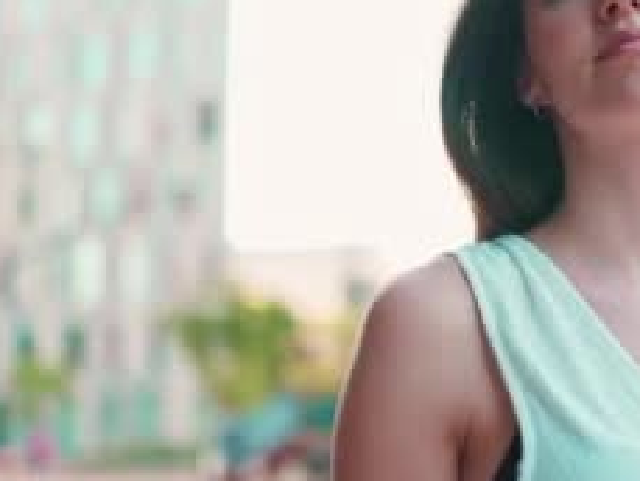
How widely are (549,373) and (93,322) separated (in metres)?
80.5

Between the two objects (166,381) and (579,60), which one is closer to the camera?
(579,60)

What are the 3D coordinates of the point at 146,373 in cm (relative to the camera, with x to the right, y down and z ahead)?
(-950, 734, 8042)

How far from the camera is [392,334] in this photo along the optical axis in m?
1.44

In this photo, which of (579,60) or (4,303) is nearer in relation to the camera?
(579,60)

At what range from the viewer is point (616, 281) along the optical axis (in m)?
1.66

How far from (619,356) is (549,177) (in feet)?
1.50

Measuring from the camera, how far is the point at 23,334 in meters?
81.2

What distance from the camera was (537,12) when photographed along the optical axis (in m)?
1.71

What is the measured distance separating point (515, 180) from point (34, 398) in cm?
7567

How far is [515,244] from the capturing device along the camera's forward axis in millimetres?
1626

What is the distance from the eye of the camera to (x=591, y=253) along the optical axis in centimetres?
169

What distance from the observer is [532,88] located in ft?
5.87

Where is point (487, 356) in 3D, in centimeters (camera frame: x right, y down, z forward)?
(17, 12, 146)

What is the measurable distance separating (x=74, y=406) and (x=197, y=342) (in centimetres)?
1856

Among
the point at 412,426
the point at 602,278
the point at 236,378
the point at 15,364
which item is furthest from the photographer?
the point at 15,364

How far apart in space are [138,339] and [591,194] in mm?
79944

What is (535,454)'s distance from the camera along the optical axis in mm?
1377

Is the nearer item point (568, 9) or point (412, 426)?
point (412, 426)

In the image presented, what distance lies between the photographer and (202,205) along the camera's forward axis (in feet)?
265

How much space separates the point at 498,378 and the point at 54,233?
265 ft

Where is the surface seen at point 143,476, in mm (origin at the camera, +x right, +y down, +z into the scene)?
(-6692, 9074, 55934)

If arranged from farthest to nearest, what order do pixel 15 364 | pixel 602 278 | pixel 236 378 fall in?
pixel 15 364
pixel 236 378
pixel 602 278
